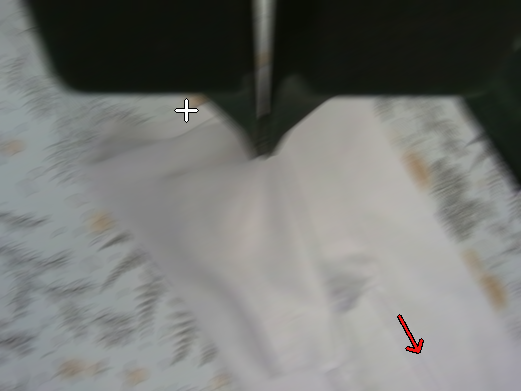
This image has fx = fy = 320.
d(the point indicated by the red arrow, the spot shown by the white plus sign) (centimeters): 28.8
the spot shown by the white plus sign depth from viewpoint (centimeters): 25.5
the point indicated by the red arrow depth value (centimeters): 28.2
